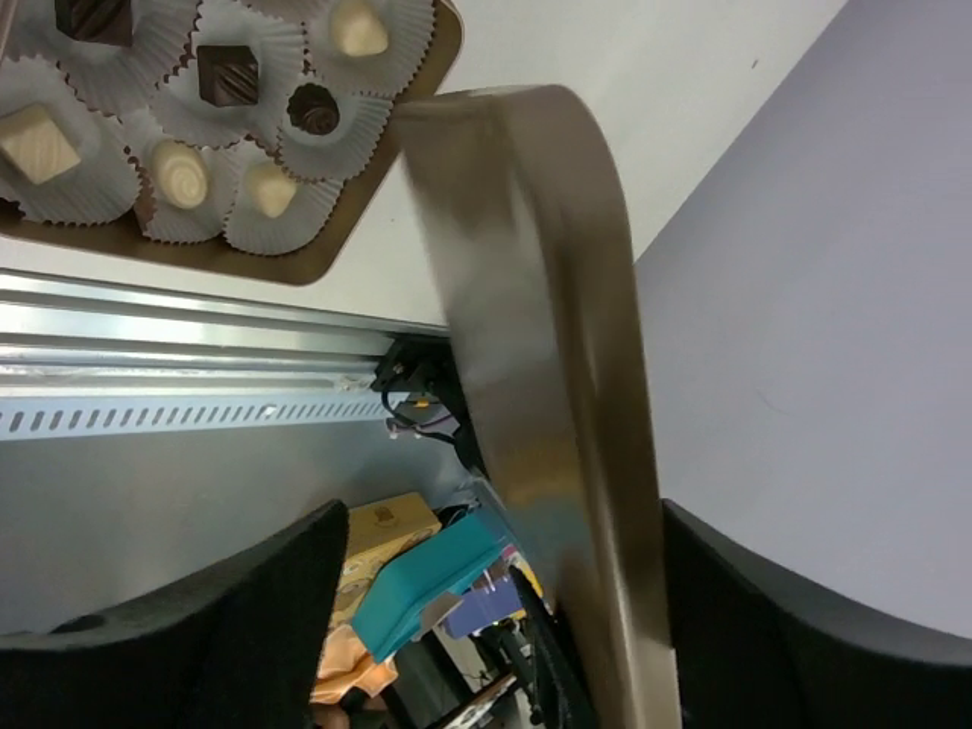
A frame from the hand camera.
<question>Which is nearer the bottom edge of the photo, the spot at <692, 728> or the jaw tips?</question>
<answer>the spot at <692, 728></answer>
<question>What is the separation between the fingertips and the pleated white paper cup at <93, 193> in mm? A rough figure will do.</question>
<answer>264</answer>
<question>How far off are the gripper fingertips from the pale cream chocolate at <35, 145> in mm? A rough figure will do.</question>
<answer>266</answer>
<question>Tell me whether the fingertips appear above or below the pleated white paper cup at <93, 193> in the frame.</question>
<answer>below</answer>
